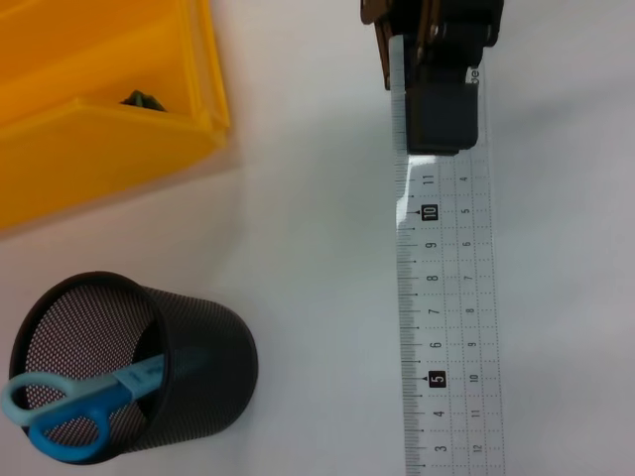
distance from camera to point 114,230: 39.7 cm
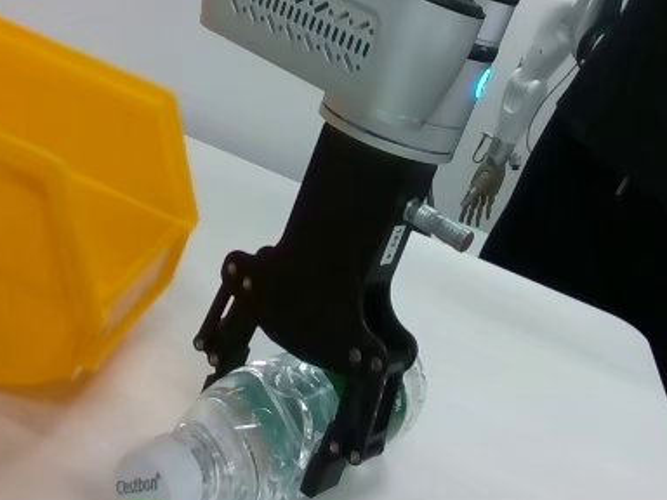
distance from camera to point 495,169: 250.7 cm
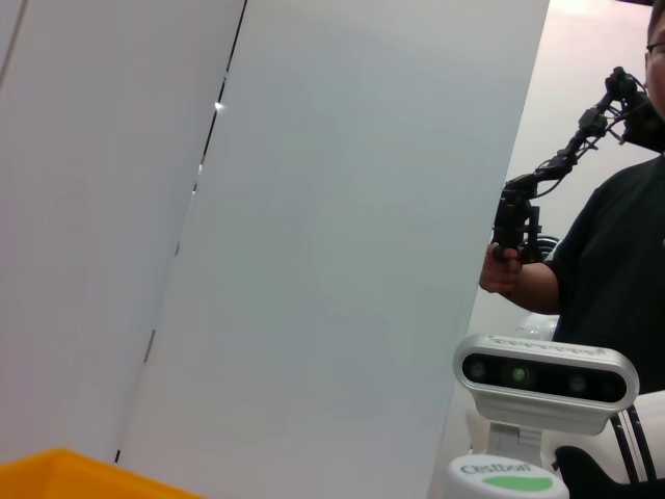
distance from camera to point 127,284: 72.7 cm
